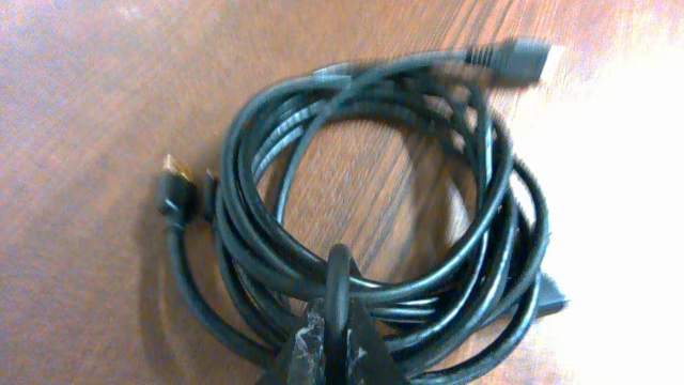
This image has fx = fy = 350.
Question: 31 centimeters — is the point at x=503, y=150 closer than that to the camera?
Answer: Yes.

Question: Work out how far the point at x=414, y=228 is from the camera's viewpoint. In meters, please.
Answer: Estimated at 0.156 meters.

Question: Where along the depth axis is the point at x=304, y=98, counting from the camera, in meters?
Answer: It's 0.171 meters away.

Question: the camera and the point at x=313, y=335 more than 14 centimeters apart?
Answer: No.

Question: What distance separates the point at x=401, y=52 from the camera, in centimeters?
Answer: I'd estimate 20.9 centimeters.

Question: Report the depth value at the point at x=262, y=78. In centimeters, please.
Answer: About 19.8 centimeters from the camera.

